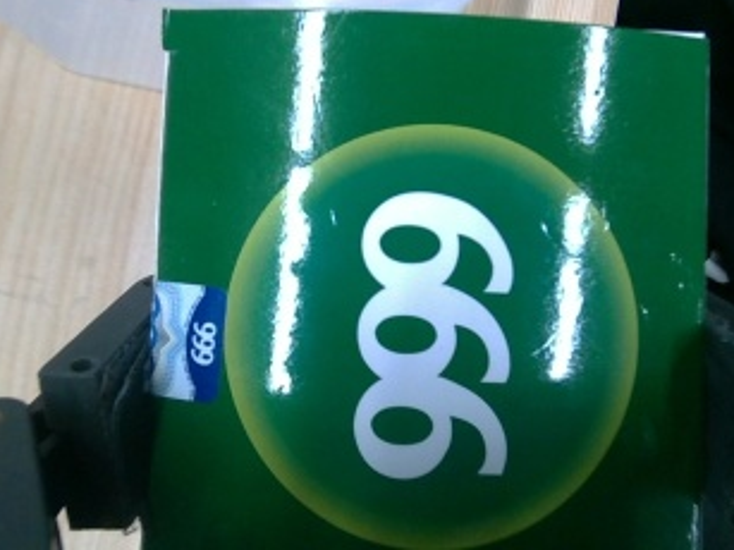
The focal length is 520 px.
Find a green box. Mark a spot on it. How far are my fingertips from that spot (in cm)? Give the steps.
Where the fingertips would meet: at (398, 293), depth ≈ 11.2 cm
Green box: at (426, 386), depth ≈ 7.1 cm
Forward = object depth − fingertip depth = 7.1 − 11.2 = -4.1 cm
Right of the fingertips ≈ 0.0 cm
Down from the fingertips ≈ 1.0 cm
Straight-line distance = √(forward² + right² + down²) = √((-4.1)² + 0.0² + 1.0²) = 4.2 cm
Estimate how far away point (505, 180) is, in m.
0.07
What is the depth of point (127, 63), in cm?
19.4
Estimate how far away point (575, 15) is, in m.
0.22
